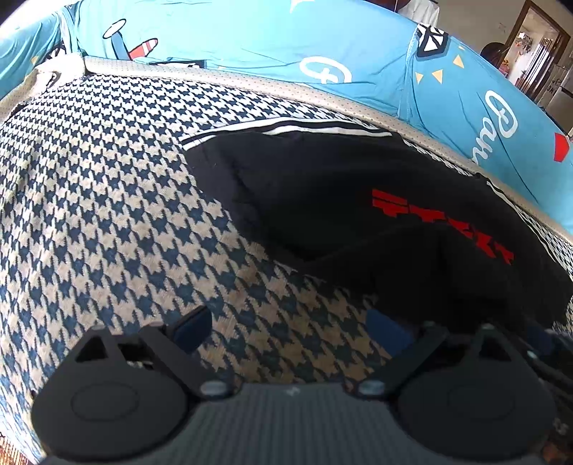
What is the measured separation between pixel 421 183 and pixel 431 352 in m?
0.249

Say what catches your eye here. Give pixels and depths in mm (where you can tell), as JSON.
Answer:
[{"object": "black garment", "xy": [340, 200], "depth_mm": 240}, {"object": "doorway", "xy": [537, 43]}, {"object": "houndstooth-patterned cloth", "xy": [107, 215], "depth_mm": 195}, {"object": "blue printed sheet", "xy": [322, 54], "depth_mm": 308}]

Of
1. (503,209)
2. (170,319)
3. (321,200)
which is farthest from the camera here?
(503,209)

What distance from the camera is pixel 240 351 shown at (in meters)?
0.166

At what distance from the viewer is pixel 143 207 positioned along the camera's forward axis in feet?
0.674

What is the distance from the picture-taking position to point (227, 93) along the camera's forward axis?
0.315 metres

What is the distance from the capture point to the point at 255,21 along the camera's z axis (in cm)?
28.8

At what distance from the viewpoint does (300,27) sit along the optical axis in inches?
11.27

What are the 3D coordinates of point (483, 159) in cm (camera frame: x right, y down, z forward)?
(31.9, -14.7, 34.5)

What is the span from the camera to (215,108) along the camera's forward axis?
0.956 ft

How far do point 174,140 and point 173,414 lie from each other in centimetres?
27.5

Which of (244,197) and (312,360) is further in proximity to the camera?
(244,197)

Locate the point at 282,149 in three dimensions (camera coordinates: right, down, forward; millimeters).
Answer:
(-11, -100, 259)

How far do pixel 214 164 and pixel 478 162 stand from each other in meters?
0.406

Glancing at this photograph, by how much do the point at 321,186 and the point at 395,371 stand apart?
20.0cm

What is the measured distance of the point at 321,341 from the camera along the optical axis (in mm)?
182

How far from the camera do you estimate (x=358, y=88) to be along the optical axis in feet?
1.090

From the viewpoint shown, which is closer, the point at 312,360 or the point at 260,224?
the point at 312,360
